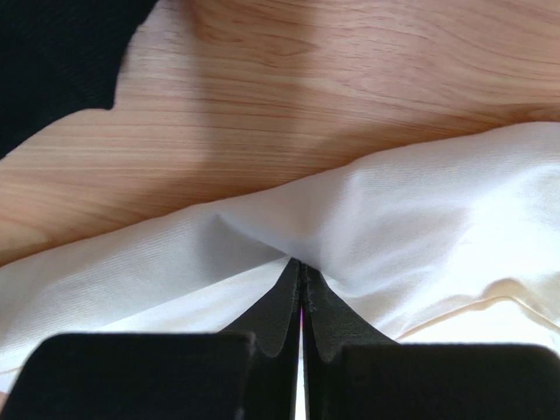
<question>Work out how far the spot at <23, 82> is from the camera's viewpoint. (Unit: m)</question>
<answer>0.078 meters</answer>
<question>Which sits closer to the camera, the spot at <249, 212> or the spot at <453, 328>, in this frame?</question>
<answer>the spot at <249, 212></answer>
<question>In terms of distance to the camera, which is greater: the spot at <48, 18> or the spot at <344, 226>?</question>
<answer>the spot at <344, 226></answer>
